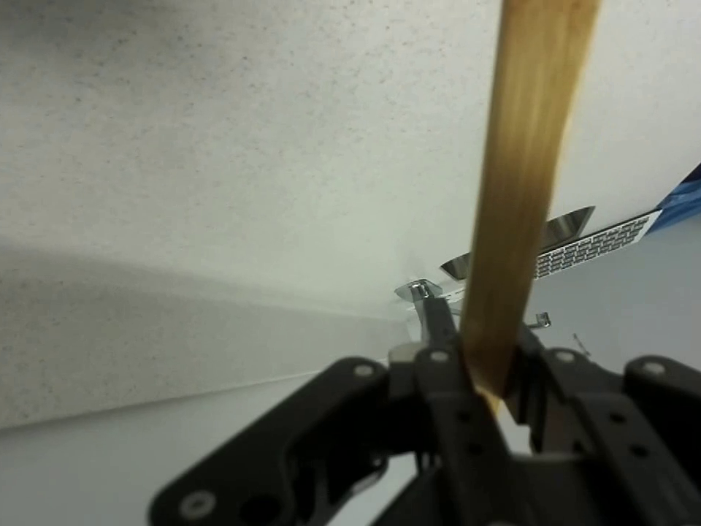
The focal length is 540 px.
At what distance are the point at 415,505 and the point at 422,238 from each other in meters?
0.578

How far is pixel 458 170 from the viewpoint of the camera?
45.8cm

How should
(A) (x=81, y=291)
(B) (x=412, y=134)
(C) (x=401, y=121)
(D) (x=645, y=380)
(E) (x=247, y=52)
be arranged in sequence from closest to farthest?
(D) (x=645, y=380) < (E) (x=247, y=52) < (C) (x=401, y=121) < (B) (x=412, y=134) < (A) (x=81, y=291)

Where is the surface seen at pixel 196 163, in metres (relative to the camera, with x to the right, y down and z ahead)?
(-0.086, -0.056, 0.305)

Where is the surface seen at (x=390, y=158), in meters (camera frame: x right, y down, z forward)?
(0.029, -0.075, 0.386)

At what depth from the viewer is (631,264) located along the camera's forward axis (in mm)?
1911

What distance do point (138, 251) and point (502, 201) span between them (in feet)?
1.147

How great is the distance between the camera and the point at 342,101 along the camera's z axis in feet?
0.953

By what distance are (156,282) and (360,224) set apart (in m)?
0.192

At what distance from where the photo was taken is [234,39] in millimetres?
219

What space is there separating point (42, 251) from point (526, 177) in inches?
13.28

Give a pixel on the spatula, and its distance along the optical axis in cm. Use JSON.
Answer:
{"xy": [529, 147], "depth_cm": 9.7}

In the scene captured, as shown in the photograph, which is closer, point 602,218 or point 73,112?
point 73,112

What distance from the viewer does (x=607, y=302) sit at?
189.9 centimetres

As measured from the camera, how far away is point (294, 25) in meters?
0.222

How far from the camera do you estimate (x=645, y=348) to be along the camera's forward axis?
6.006 feet

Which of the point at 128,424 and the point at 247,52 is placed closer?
the point at 247,52

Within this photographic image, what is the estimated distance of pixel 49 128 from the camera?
236mm
